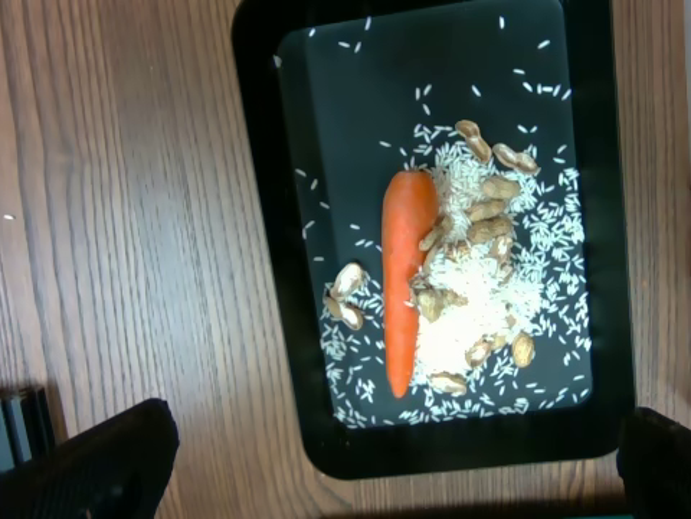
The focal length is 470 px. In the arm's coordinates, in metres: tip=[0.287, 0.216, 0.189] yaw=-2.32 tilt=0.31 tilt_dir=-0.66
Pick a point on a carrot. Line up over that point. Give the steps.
Carrot: at (405, 274)
Going straight down, the gripper lands at: (406, 278)
Gap right in the picture ≈ -0.001 m
Gap up in the picture ≈ 0.002 m
Picture right, in the arm's axes = (cos(yaw), sin(yaw)) = (cos(-2.32), sin(-2.32)) = (-0.681, -0.732)
Picture up, in the arm's axes = (-sin(yaw), cos(yaw)) = (0.732, -0.681)
Move = gap right × picture right + gap up × picture up = -0.001 × (-0.681, -0.732) + 0.002 × (0.732, -0.681) = (0.002, -0.001) m
New position = tip + move = (0.287, 0.216) + (0.002, -0.001) = (0.289, 0.215) m
Length of the move = √(0.002² + (-0.001)²) = 0.002 m
Already lined up (within 0.02 m)? 0.002 < 0.02, so yes
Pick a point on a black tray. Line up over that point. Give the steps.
Black tray: at (281, 224)
Going straight down, the gripper lands at: (406, 278)
Gap right in the picture ≈ -0.076 m
Gap up in the picture ≈ 0.028 m
Picture right, in the arm's axes = (cos(yaw), sin(yaw)) = (cos(-2.32), sin(-2.32)) = (-0.681, -0.732)
Picture up, in the arm's axes = (-sin(yaw), cos(yaw)) = (0.732, -0.681)
Move = gap right × picture right + gap up × picture up = -0.076 × (-0.681, -0.732) + 0.028 × (0.732, -0.681) = (0.072, 0.037) m
New position = tip + move = (0.287, 0.216) + (0.072, 0.037) = (0.359, 0.253) m
Length of the move = √(0.072² + 0.037²) = 0.081 m
Already lined up (within 0.02 m)? 0.081 ≥ 0.02, so no
